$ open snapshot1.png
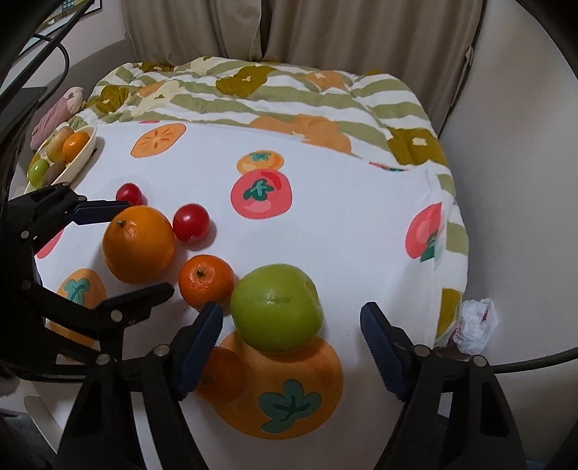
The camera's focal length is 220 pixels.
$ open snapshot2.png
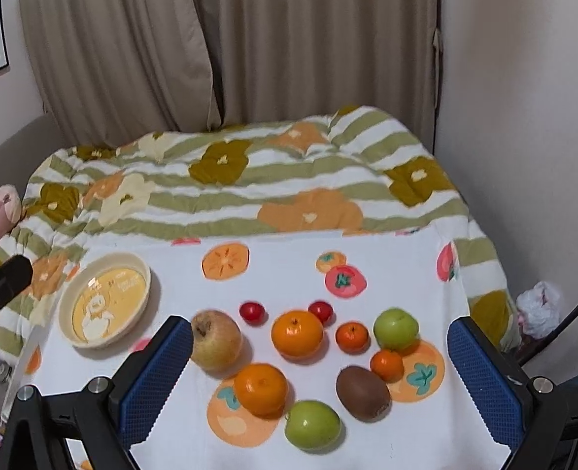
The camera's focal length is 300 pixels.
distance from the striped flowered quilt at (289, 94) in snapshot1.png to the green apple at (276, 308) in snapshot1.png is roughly 72.3 cm
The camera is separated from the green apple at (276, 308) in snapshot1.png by 10.3 cm.
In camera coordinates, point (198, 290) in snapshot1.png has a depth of 12.7 cm.
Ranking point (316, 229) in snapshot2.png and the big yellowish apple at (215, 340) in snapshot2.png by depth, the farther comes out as point (316, 229) in snapshot2.png.
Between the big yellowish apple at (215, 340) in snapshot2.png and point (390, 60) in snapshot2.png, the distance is 138.8 cm.
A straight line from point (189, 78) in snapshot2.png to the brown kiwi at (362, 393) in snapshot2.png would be 130.9 cm long.
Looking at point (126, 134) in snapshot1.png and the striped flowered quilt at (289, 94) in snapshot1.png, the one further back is the striped flowered quilt at (289, 94) in snapshot1.png.
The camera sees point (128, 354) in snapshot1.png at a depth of 12.2 cm.
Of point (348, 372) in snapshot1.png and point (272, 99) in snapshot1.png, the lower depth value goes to point (348, 372) in snapshot1.png.
